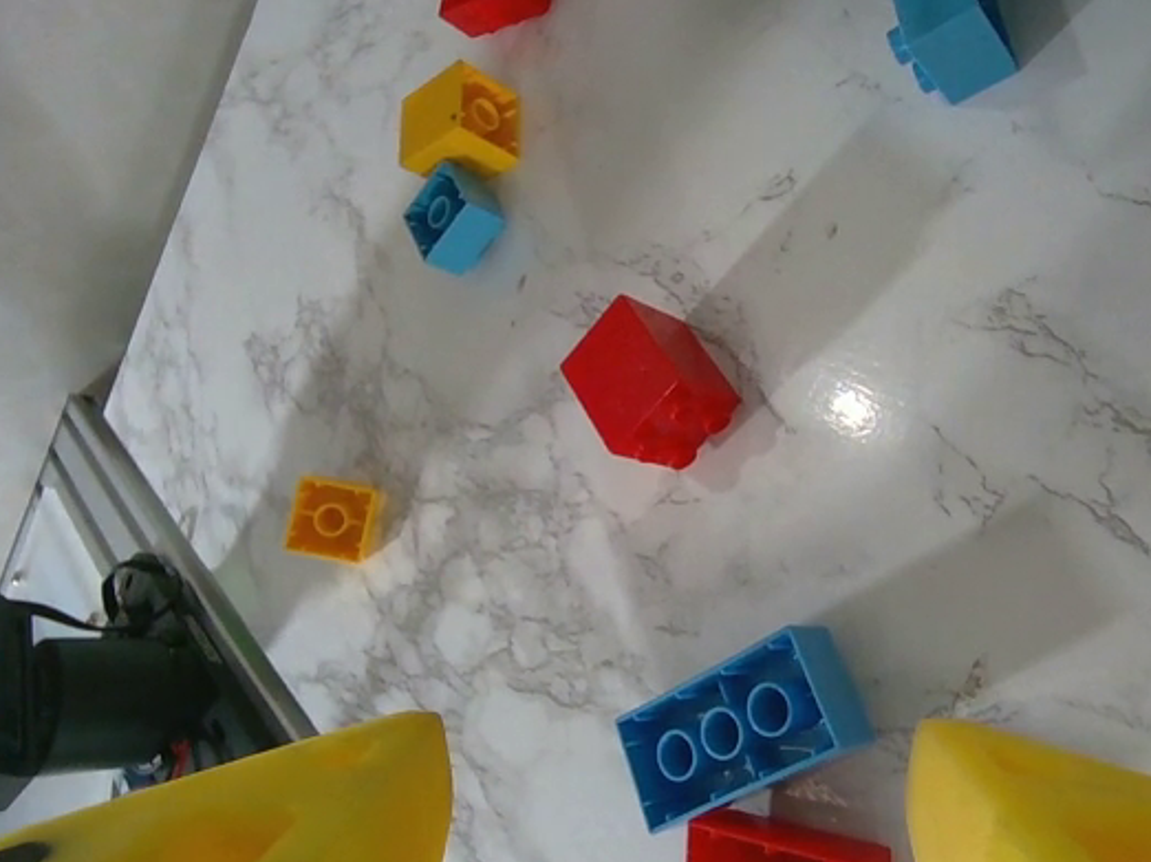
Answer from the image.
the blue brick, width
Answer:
Approximately 1.2 in.
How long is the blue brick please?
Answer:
Approximately 2.6 in.
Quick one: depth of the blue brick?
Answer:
Approximately 8.6 in.
